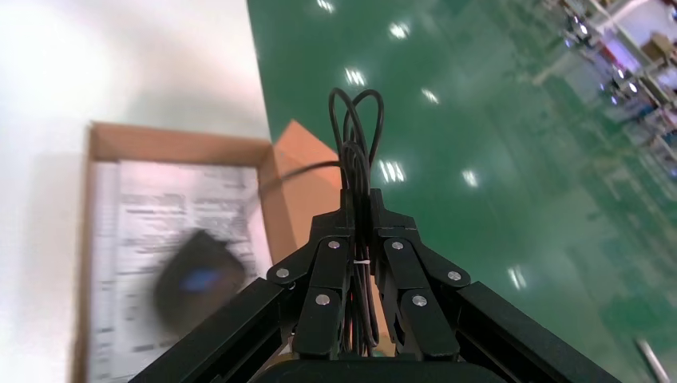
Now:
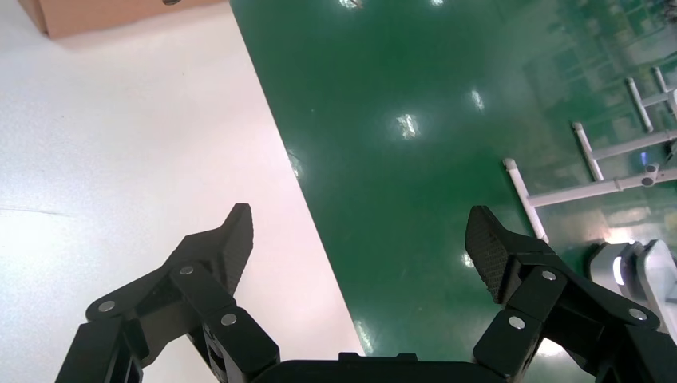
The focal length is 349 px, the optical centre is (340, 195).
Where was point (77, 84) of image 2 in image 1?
out of view
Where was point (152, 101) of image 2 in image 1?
out of view
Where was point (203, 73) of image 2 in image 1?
out of view
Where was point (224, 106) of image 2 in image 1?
out of view
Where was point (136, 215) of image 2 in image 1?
out of view
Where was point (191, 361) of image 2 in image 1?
out of view
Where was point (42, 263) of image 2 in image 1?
out of view
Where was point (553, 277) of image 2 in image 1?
on the gripper
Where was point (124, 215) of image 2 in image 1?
out of view
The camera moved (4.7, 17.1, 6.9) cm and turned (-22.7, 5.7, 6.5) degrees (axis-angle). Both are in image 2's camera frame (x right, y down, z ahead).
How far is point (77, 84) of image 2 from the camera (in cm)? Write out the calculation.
Match in image 1: out of view, so can't triangulate
Estimated depth ≈ 25.0 cm
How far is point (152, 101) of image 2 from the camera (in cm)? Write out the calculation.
Match in image 1: out of view, so can't triangulate
Estimated depth ≈ 27.1 cm
